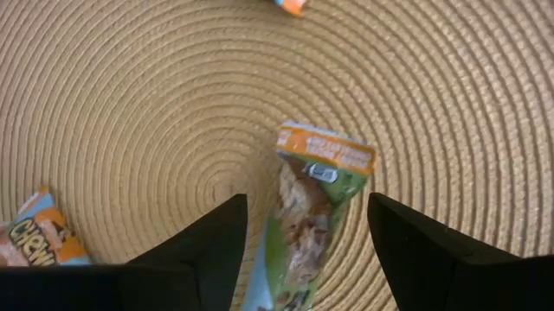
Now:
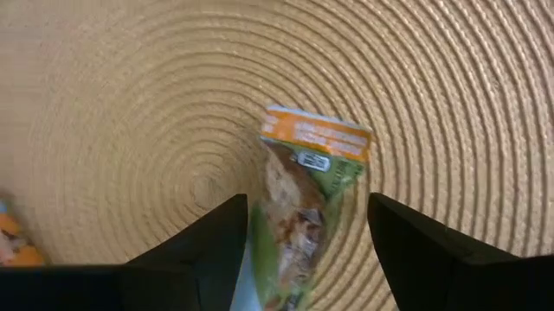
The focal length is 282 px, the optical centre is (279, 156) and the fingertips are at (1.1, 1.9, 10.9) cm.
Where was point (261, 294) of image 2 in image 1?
[273, 291]
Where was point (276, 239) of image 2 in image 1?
[286, 242]
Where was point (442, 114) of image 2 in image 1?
[443, 132]
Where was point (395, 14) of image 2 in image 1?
[400, 39]
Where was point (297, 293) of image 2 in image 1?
[304, 290]
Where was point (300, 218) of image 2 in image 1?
[309, 223]
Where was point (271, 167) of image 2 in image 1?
[284, 177]
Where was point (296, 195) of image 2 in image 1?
[306, 203]
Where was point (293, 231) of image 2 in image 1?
[302, 235]
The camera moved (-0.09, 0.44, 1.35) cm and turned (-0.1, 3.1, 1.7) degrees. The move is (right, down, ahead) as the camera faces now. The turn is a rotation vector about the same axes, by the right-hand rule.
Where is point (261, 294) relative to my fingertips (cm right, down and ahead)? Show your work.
In image 1: (273, 291)
Lens distortion: small
Without the rotation = (273, 291) rotated by (0.1, -3.1, -1.7) degrees = (262, 291)
Parallax in y = 291 − 294 = -3 px, too small to triangulate
Depth ≈ 11.2 cm
Right of the camera = (x − centre x) × depth ÷ focal length = (261 − 279) × 11.2 ÷ 282 = -0.7 cm
Down from the camera = (y − centre y) × depth ÷ focal length = (294 − 156) × 11.2 ÷ 282 = 5.5 cm
From the fingertips = (right, down, depth) − fingertips = (-0.7, 5.5, 11.2) − (1.1, 1.9, 10.9) = (-1.8, 3.6, 0.3) cm
Between the fingers? no
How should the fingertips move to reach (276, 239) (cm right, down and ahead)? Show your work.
In image 1: (286, 242)
Lens distortion: small
Without the rotation = (286, 242) rotated by (0.1, -3.1, -1.7) degrees = (273, 241)
Parallax in x = 273 − 276 = -3 px, too small to triangulate
Depth ≈ 10.9 cm
Right of the camera = (x − centre x) × depth ÷ focal length = (276 − 279) × 10.9 ÷ 282 = -0.1 cm
Down from the camera = (y − centre y) × depth ÷ focal length = (239 − 156) × 10.9 ÷ 282 = 3.2 cm
From the fingertips = (right, down, depth) − fingertips = (-0.1, 3.2, 10.9) − (1.1, 1.9, 10.9) = (-1.2, 1.3, 0.0) cm
Between the fingers? maybe
